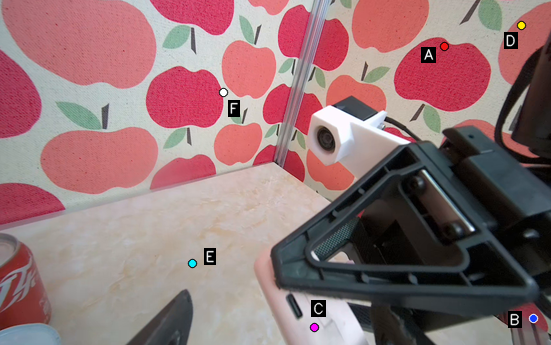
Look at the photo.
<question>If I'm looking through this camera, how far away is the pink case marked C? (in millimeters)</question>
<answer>It's about 89 millimeters away.</answer>
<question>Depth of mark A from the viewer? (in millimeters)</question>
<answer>It's 492 millimeters away.</answer>
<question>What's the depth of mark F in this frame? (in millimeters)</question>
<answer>It's 584 millimeters away.</answer>
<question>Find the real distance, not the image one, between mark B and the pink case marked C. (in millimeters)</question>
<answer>~712 millimeters</answer>
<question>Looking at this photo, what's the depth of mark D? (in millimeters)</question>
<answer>Its depth is about 410 millimeters.</answer>
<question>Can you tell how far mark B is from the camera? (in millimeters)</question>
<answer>I'd estimate 462 millimeters.</answer>
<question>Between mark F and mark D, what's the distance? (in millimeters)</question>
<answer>Around 635 millimeters, point to point.</answer>
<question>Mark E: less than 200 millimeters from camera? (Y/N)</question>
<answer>N.</answer>
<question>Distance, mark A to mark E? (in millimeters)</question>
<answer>Looks like 680 millimeters.</answer>
